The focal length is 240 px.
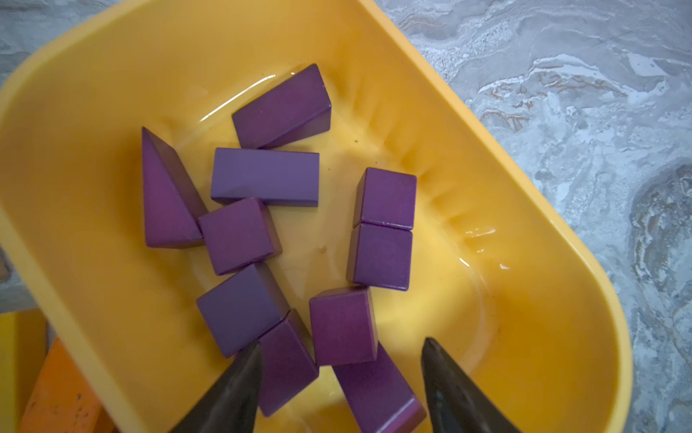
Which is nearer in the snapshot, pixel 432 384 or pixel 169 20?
pixel 432 384

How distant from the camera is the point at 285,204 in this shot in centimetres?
14.8

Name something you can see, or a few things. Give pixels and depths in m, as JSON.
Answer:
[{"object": "yellow-orange storage bin", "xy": [524, 300], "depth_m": 0.132}]

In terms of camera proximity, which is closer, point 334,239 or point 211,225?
point 211,225

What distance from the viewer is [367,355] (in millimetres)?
114

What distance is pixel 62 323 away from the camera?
7.7cm

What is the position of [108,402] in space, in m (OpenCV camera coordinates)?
(-0.073, 0.055, 0.075)

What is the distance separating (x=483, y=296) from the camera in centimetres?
15.4

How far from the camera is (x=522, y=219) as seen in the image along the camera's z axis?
0.363 feet

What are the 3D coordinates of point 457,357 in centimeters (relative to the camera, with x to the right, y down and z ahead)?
(6.9, 8.2, 14.8)

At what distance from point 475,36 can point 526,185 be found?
0.515ft

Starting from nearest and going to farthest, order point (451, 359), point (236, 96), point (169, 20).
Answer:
1. point (451, 359)
2. point (169, 20)
3. point (236, 96)

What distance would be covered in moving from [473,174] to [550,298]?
6.8cm

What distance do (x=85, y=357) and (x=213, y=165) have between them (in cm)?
9.2

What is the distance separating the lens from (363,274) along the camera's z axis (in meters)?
0.123

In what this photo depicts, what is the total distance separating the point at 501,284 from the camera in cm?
14.6

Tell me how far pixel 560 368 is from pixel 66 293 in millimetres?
198

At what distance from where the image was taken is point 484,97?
187mm
